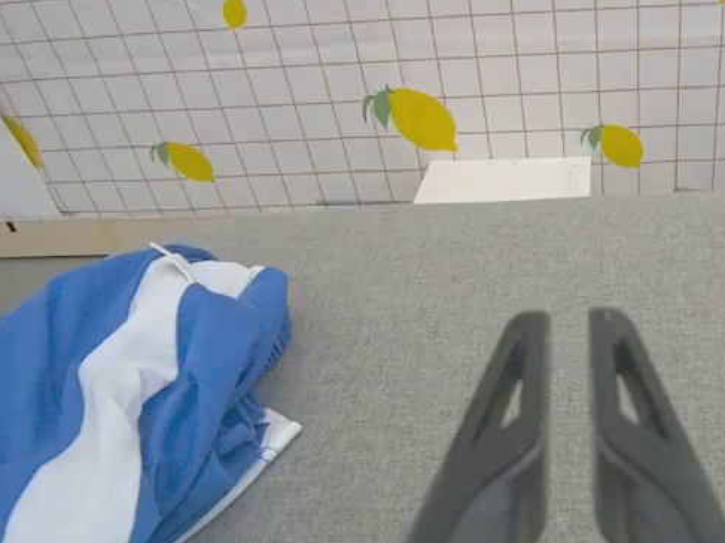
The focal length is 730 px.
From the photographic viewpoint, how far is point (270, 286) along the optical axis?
0.353 meters

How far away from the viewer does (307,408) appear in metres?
0.326

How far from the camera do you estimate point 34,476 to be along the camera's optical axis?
24.3 cm

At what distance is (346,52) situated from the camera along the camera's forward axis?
92.9 cm

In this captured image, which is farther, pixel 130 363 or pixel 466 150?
pixel 466 150

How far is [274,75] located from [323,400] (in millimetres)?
725

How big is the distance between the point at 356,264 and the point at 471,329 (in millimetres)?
99

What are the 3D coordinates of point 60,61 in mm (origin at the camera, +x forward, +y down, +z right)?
(1050, -274, -383)

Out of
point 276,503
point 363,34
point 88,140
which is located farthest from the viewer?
point 88,140

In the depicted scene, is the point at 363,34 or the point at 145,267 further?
the point at 363,34

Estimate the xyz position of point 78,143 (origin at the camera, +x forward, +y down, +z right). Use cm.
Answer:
(112.8, -18.1, -38.7)

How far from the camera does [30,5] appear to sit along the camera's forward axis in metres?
1.009

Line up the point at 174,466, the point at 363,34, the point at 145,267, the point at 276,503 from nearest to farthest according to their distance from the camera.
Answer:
the point at 174,466
the point at 276,503
the point at 145,267
the point at 363,34

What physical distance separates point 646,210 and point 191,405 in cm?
27.5

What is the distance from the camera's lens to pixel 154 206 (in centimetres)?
116.7

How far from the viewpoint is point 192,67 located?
3.293ft

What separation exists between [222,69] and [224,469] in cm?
79.7

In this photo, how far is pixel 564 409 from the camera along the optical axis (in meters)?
0.283

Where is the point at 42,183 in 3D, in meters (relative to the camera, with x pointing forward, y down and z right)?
(1.196, -0.131, -0.459)

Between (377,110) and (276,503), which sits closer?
(276,503)

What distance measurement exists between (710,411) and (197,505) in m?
0.192

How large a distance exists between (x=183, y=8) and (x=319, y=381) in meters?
0.745

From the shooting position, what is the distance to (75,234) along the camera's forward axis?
1244 mm
